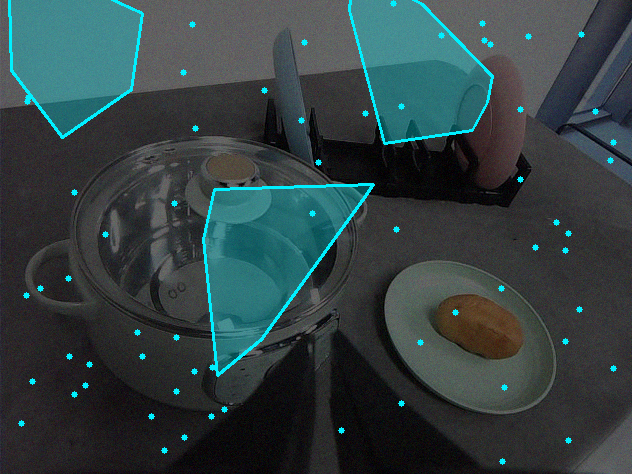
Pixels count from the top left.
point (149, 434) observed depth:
392 mm
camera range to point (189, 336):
314 mm
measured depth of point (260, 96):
860 mm
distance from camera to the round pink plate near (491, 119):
642 mm
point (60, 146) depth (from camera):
640 mm
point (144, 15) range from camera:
697 mm
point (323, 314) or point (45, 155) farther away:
point (45, 155)
